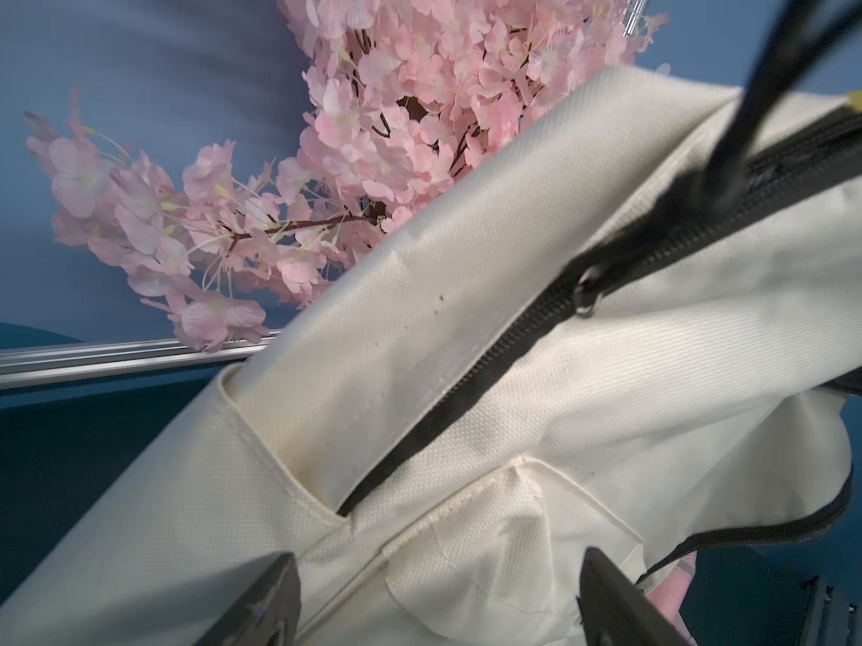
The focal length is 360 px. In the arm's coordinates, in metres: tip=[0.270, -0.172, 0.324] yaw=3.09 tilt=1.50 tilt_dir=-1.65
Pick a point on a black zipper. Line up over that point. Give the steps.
Black zipper: pixel (853, 142)
Going straight down, the gripper lands at: (431, 568)
Error right in the picture ≈ 0.064 m
Error up in the picture ≈ 0.032 m
Picture right, in the arm's axes = (cos(yaw), sin(yaw)) = (cos(3.09), sin(3.09)) = (-0.999, 0.052)
Picture up, in the arm's axes = (-sin(yaw), cos(yaw)) = (-0.052, -0.999)
Move = error right × picture right + error up × picture up = 0.064 × (-0.999, 0.052) + 0.032 × (-0.052, -0.999) = (-0.066, -0.029) m
Target = tip + move = (0.270, -0.172) + (-0.066, -0.029) = (0.204, -0.201) m
Distance to move = √((-0.066)² + (-0.029)²) = 0.072 m
Already lined up (within 0.02 m)? 0.072 ≥ 0.02, so no
